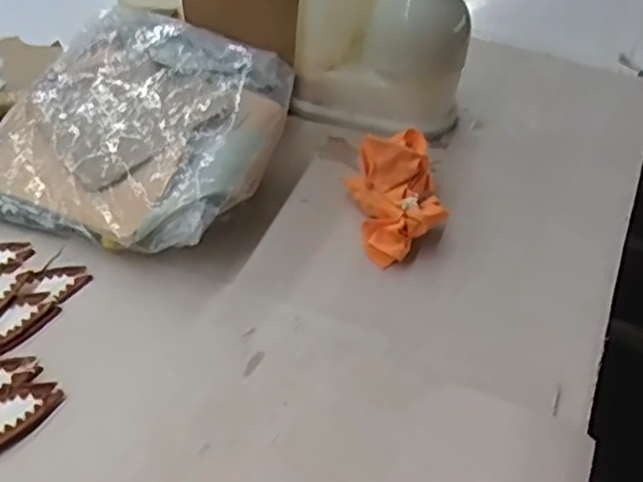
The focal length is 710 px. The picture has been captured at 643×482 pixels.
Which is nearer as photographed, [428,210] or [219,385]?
[219,385]

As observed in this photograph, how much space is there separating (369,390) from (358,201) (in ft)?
0.568

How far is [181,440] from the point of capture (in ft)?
1.255

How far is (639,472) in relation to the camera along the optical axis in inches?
53.23

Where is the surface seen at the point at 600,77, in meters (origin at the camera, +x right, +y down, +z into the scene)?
(0.282, -0.166, 0.728)

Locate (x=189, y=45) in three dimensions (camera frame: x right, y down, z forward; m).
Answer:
(-0.112, -0.165, 0.595)

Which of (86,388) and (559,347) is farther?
(559,347)

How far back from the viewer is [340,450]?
0.380 m

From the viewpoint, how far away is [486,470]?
1.232 feet

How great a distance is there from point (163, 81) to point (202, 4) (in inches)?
4.72

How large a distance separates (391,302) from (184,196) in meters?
0.155

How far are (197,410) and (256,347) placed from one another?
0.176ft

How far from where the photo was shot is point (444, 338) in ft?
1.460

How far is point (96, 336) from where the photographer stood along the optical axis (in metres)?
0.438

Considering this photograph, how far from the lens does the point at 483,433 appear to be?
391mm

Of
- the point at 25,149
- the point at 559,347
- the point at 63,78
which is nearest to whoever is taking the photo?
the point at 559,347

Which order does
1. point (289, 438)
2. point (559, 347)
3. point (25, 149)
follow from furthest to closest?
1. point (25, 149)
2. point (559, 347)
3. point (289, 438)

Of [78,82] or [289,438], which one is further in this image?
[78,82]

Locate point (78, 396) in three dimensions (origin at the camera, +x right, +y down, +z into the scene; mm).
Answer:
(-141, 90, 402)

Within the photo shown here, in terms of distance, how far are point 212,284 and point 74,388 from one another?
0.370ft

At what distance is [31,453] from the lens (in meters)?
0.367

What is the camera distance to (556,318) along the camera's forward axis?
49.3 cm

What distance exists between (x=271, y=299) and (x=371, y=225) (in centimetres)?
9.5
